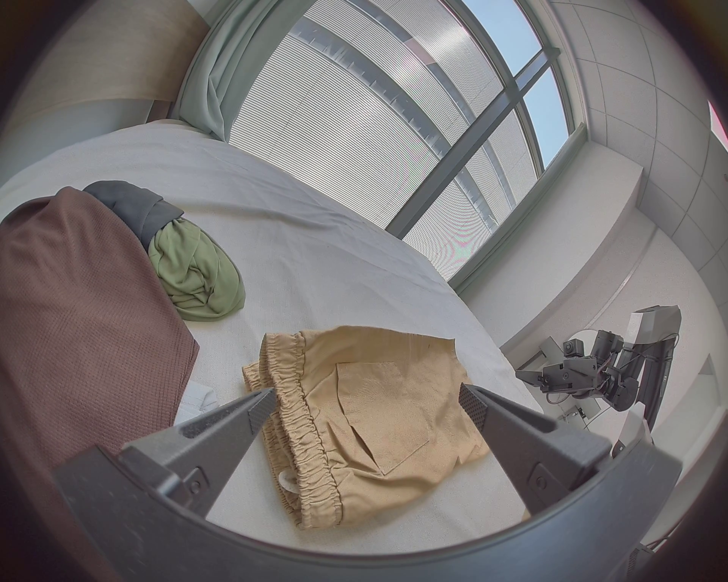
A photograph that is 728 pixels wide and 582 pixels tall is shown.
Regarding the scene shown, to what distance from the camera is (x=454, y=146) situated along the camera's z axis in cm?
115.9

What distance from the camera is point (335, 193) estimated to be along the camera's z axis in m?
1.186

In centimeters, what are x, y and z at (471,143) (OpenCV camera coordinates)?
(76.5, -105.8, 107.4)

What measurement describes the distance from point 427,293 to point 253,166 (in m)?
0.882

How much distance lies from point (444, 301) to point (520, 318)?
135.1 centimetres

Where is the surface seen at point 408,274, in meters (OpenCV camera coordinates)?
(0.185, -0.074, 0.811)

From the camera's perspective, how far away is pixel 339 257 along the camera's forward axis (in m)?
0.496

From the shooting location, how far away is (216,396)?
12.9 centimetres

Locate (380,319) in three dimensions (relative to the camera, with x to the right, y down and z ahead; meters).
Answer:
(0.033, 0.056, 0.398)

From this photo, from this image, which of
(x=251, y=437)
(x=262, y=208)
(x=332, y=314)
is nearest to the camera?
(x=251, y=437)

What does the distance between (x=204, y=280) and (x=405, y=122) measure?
54.08 inches

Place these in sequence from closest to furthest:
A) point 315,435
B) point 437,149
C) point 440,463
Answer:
point 315,435, point 440,463, point 437,149

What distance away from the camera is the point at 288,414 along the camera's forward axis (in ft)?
0.395

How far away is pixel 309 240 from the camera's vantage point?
0.457m

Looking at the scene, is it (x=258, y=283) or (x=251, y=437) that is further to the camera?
(x=258, y=283)

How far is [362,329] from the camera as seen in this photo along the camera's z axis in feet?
0.729

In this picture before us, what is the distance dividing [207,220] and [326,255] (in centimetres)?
26.1

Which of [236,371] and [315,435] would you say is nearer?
[315,435]

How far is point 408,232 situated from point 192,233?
149.2 cm

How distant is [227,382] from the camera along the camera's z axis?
0.487 ft

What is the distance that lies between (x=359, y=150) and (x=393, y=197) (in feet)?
1.414

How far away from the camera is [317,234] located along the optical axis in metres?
0.513

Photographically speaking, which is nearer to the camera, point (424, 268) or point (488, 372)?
point (488, 372)
